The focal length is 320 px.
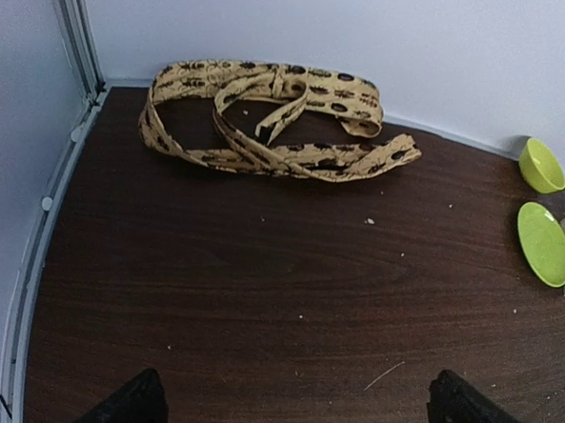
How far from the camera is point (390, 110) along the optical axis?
47.5 cm

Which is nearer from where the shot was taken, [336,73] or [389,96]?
[336,73]

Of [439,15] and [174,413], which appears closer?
[174,413]

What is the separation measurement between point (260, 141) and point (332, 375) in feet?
0.894

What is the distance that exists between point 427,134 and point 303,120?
20.5 centimetres

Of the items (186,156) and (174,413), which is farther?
(186,156)

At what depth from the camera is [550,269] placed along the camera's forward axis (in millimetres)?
389

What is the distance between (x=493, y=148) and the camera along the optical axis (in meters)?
0.503

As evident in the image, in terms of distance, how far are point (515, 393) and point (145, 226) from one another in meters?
0.499

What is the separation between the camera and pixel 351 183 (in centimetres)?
39.0

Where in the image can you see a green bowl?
(540,166)

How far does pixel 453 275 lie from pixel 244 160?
11.51 inches

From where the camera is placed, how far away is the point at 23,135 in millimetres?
273

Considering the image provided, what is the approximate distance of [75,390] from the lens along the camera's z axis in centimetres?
22.6

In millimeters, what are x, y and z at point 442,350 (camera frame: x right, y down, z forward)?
(181, 156, 309)

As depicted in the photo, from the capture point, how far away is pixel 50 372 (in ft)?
0.745

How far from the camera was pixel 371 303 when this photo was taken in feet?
1.056

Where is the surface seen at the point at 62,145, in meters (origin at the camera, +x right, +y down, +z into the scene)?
(-0.289, -0.090, 0.350)

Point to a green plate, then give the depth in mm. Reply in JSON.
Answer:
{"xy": [544, 243], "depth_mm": 412}
